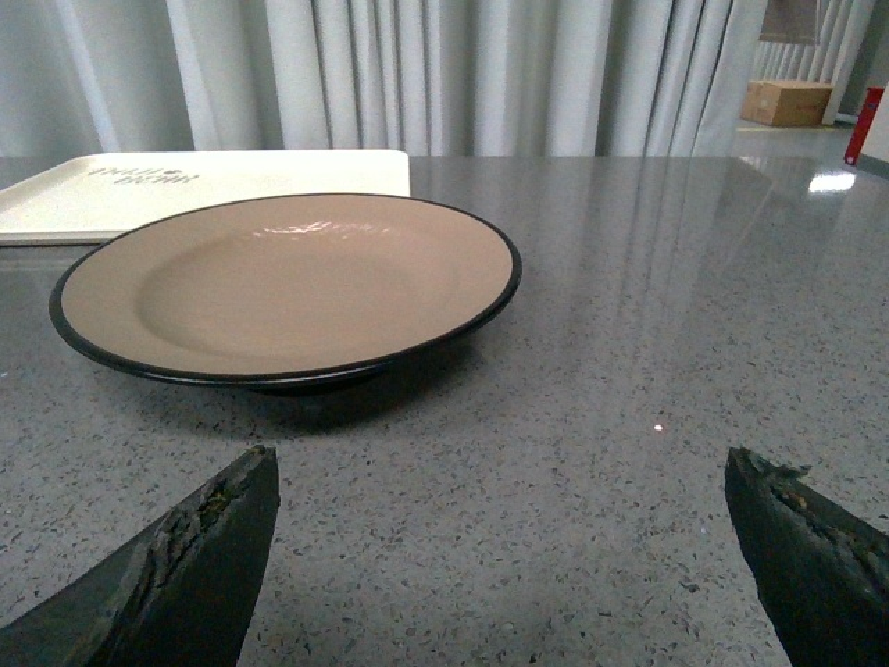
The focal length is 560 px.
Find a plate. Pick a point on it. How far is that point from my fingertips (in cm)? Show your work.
Where the fingertips would meet: at (488, 464), depth ~ 10.0 cm
Plate: at (300, 291), depth ~ 32.4 cm
Forward = object depth - fingertip depth = 32.4 - 10.0 = 22.4 cm
Right of the fingertips ~ -9.2 cm
Down from the fingertips ~ -5.1 cm
Total distance = sqrt(forward**2 + right**2 + down**2) = sqrt(22.4**2 + (-9.2)**2 + (-5.1)**2) = 24.7 cm
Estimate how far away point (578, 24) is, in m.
0.64
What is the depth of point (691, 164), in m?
0.67
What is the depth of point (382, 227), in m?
0.36
